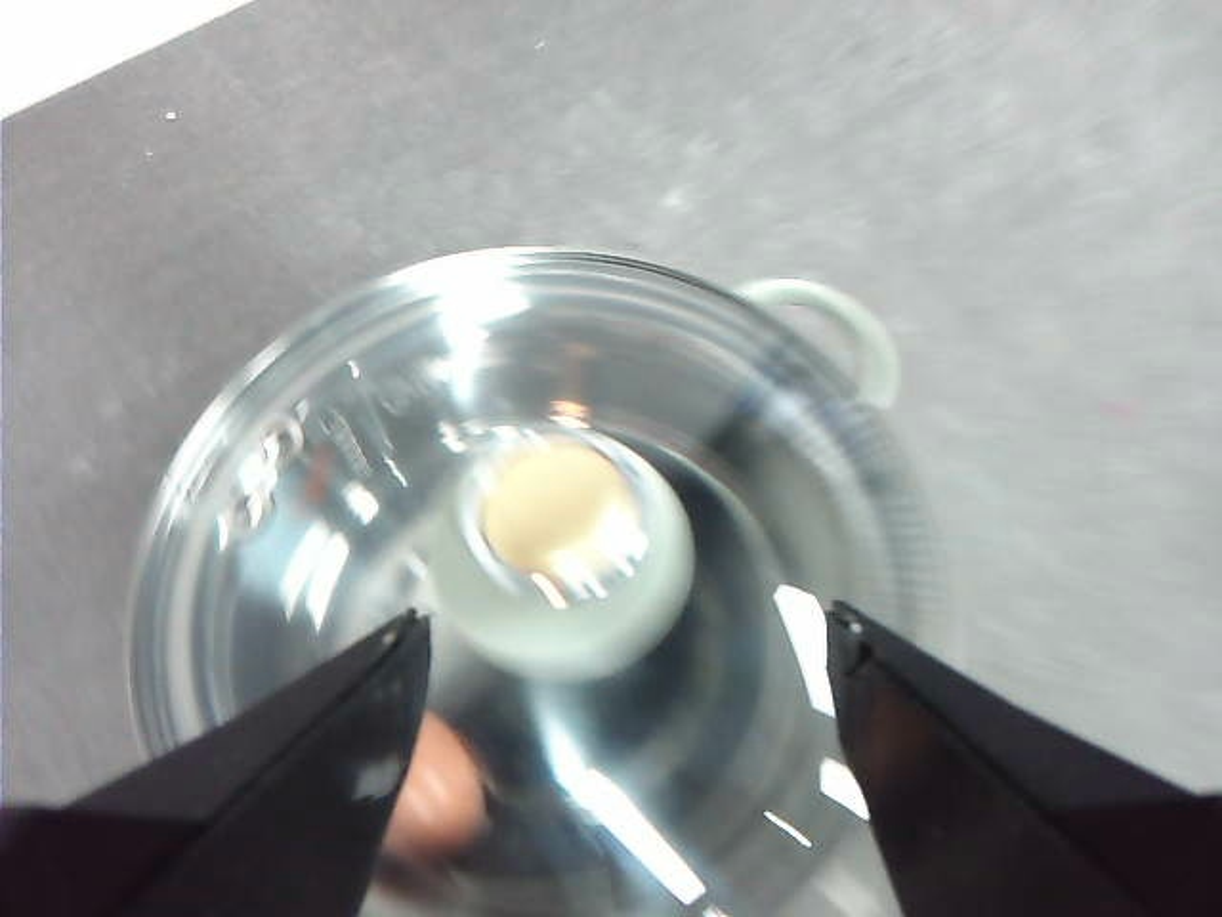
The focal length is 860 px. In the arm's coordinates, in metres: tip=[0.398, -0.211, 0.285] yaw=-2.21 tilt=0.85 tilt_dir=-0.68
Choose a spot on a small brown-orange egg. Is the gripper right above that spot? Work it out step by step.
Small brown-orange egg: at (436, 803)
Going straight down, the gripper lands at: (606, 819)
Error right in the picture ≈ -0.060 m
Error up in the picture ≈ -0.001 m
Picture right, in the arm's axes = (cos(yaw), sin(yaw)) = (cos(-2.21), sin(-2.21)) = (-0.597, -0.803)
Picture up, in the arm's axes = (-sin(yaw), cos(yaw)) = (0.803, -0.597)
Move = error right × picture right + error up × picture up = -0.060 × (-0.597, -0.803) + (-0.001) × (0.803, -0.597) = (0.035, 0.049) m
New position = tip + move = (0.398, -0.211) + (0.035, 0.049) = (0.433, -0.162) m
Length of the move = √(0.035² + 0.049²) = 0.060 m
Lined up (within 0.02 m)? 0.060 ≥ 0.02, so no
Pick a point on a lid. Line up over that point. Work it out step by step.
Lid: at (342, 480)
Going straight down, the gripper lands at: (606, 819)
Error right in the picture ≈ -0.095 m
Error up in the picture ≈ 0.101 m
Picture right, in the arm's axes = (cos(yaw), sin(yaw)) = (cos(-2.21), sin(-2.21)) = (-0.597, -0.803)
Picture up, in the arm's axes = (-sin(yaw), cos(yaw)) = (0.803, -0.597)
Move = error right × picture right + error up × picture up = -0.095 × (-0.597, -0.803) + 0.101 × (0.803, -0.597) = (0.138, 0.016) m
New position = tip + move = (0.398, -0.211) + (0.138, 0.016) = (0.536, -0.195) m
Length of the move = √(0.138² + 0.016²) = 0.139 m
Already lined up (within 0.02 m)? 0.139 ≥ 0.02, so no
